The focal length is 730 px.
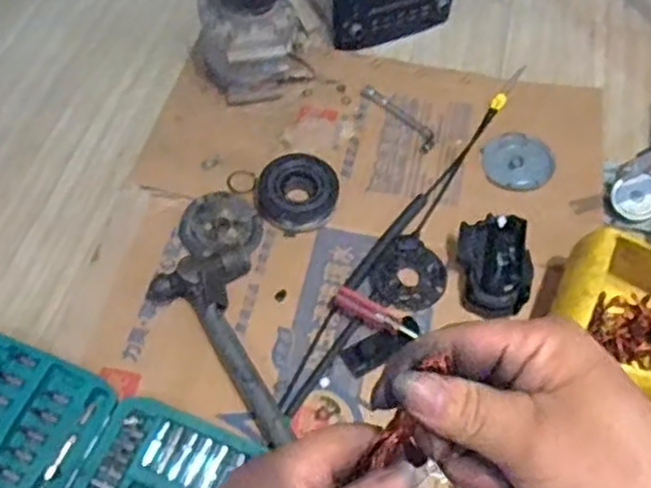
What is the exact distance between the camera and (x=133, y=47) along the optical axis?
3.880ft

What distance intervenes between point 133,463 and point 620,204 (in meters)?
0.703

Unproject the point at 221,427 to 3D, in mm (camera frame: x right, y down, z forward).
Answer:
(-112, 199, 785)

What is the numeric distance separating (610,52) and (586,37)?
5.2cm

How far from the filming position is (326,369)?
2.769 feet

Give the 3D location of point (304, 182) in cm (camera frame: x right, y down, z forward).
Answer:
(-2.8, -8.2, 97.0)

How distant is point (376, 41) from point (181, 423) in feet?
2.271

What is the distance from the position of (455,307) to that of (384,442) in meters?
0.607

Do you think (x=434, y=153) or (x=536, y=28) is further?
(x=536, y=28)

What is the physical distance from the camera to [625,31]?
1.239 meters

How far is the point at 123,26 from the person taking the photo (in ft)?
4.034

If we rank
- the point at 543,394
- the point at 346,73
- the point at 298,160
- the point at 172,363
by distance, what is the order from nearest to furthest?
the point at 543,394
the point at 172,363
the point at 298,160
the point at 346,73

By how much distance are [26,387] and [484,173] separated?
0.652 meters

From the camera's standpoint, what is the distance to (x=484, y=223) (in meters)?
0.904

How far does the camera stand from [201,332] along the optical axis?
34.40 inches

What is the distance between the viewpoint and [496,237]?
88.5 centimetres

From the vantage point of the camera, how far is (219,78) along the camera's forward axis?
1110 mm

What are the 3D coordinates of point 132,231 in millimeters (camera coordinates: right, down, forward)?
(-255, -16, 960)

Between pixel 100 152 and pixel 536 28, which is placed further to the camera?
pixel 536 28

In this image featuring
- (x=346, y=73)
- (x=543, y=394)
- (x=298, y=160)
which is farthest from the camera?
(x=346, y=73)

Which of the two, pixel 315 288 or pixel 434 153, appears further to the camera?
pixel 434 153

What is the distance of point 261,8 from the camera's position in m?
0.994

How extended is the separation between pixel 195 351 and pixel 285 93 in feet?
1.470
